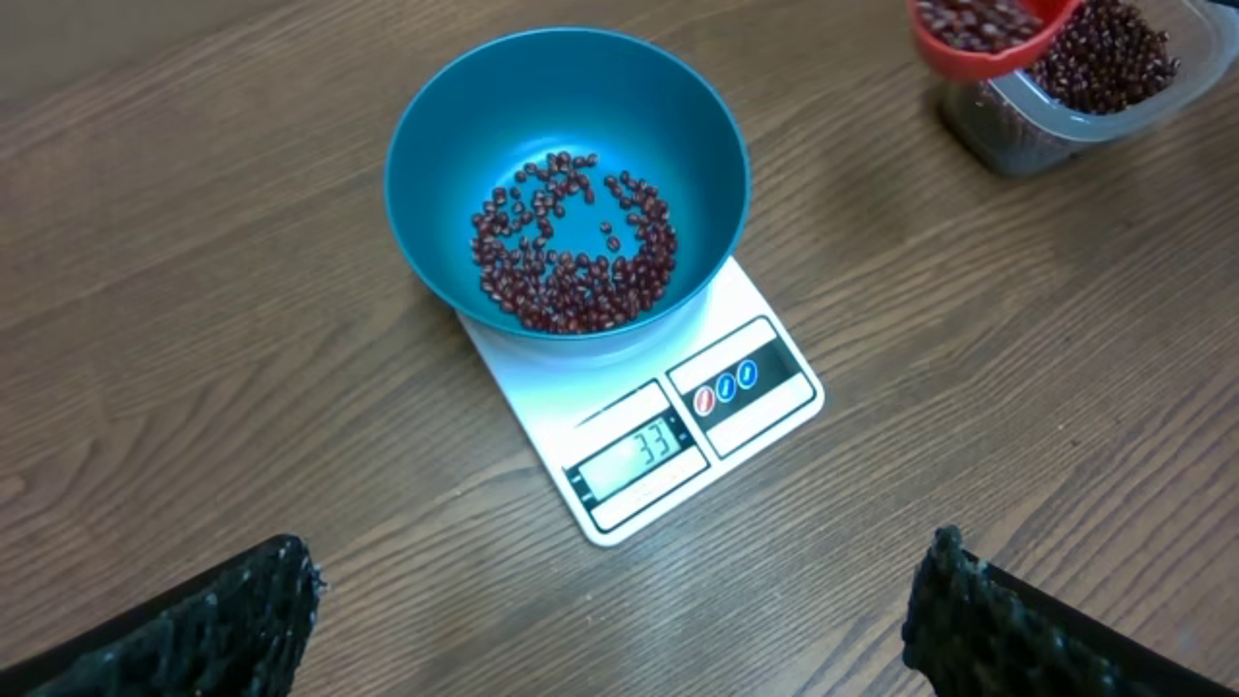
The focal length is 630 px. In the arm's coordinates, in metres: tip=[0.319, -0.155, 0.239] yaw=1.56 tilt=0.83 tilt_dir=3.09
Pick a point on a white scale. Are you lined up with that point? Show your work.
White scale: at (651, 405)
Where the gripper would land if lowered vertically: (599, 587)
Offset right in the image ≈ 0.025 m
Offset up in the image ≈ 0.091 m
Image right, in the arm's axes = (cos(yaw), sin(yaw)) = (cos(1.56), sin(1.56)) = (0.011, 1.000)
Image up, in the arm's axes = (-sin(yaw), cos(yaw)) = (-1.000, 0.011)
Move = offset right × image right + offset up × image up = 0.025 × (0.011, 1.000) + 0.091 × (-1.000, 0.011) = (-0.091, 0.026) m
Target = tip + move = (0.319, -0.155) + (-0.091, 0.026) = (0.228, -0.129) m
Distance to move = √((-0.091)² + 0.026²) = 0.095 m
Lined up (within 0.02 m)? 0.095 ≥ 0.02, so no
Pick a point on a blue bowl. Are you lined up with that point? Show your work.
Blue bowl: at (577, 90)
Where the gripper would land if lowered vertically: (599, 587)
Offset right in the image ≈ -0.019 m
Offset up in the image ≈ 0.251 m
Image right, in the arm's axes = (cos(yaw), sin(yaw)) = (cos(1.56), sin(1.56)) = (0.011, 1.000)
Image up, in the arm's axes = (-sin(yaw), cos(yaw)) = (-1.000, 0.011)
Move = offset right × image right + offset up × image up = -0.019 × (0.011, 1.000) + 0.251 × (-1.000, 0.011) = (-0.251, -0.016) m
Target = tip + move = (0.319, -0.155) + (-0.251, -0.016) = (0.068, -0.171) m
Distance to move = √((-0.251)² + (-0.016)²) = 0.252 m
Lined up (within 0.02 m)? 0.252 ≥ 0.02, so no
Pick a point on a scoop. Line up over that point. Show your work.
Scoop: at (965, 66)
Where the gripper would land if lowered vertically: (599, 587)
Offset right in the image ≈ 0.155 m
Offset up in the image ≈ 0.215 m
Image right, in the arm's axes = (cos(yaw), sin(yaw)) = (cos(1.56), sin(1.56)) = (0.011, 1.000)
Image up, in the arm's axes = (-sin(yaw), cos(yaw)) = (-1.000, 0.011)
Move = offset right × image right + offset up × image up = 0.155 × (0.011, 1.000) + 0.215 × (-1.000, 0.011) = (-0.213, 0.157) m
Target = tip + move = (0.319, -0.155) + (-0.213, 0.157) = (0.106, 0.002) m
Distance to move = √((-0.213)² + 0.157²) = 0.265 m
Lined up to begin with (within 0.02 m)? 0.265 ≥ 0.02, so no
